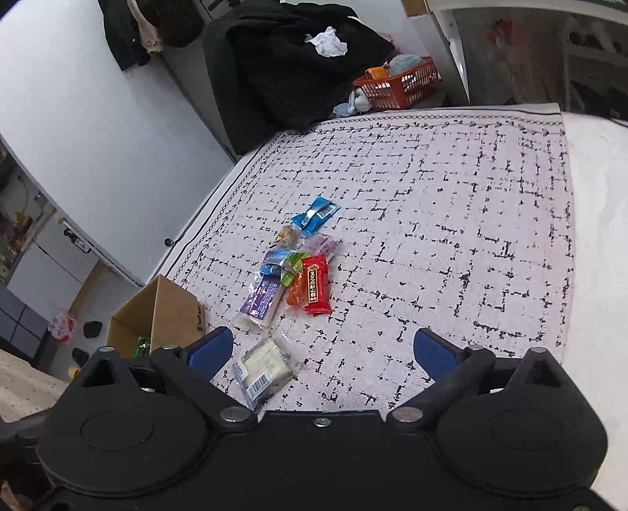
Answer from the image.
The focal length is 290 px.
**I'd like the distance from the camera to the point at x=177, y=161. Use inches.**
53.6 inches.

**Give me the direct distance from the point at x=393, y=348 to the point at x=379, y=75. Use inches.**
22.5 inches.

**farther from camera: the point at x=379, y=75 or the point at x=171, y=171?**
The point at x=171, y=171.

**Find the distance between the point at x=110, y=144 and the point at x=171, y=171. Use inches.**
14.8 inches.

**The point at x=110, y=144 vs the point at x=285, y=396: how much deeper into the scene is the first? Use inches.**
30.3 inches.

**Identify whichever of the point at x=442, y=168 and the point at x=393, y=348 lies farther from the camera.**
The point at x=442, y=168.

